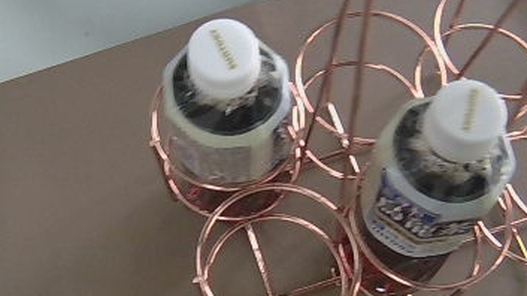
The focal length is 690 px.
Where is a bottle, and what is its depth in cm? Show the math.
Pixel: (439, 169)
Opposite edges: (382, 133), (486, 214)
Apparent size = √((486 - 382)² + (214 - 133)²) = 132 px
True size ≈ 5.9 cm
Distance from the camera = focal length · true size / apparent size = 690 · 5.9 / 132 = 30.8 cm
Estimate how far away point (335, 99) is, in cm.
53.0
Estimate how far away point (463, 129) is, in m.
0.281
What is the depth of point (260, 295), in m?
0.481
